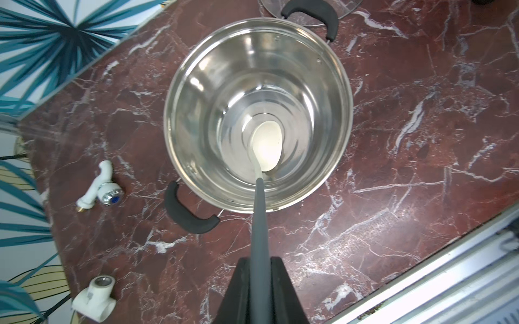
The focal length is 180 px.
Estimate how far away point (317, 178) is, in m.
0.235
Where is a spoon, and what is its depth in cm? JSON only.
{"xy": [266, 145], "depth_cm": 29.6}
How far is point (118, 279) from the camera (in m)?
0.368
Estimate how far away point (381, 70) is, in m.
0.347
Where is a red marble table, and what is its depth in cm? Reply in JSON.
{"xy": [407, 145], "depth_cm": 32.3}
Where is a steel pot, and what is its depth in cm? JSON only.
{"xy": [194, 84], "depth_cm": 29.2}
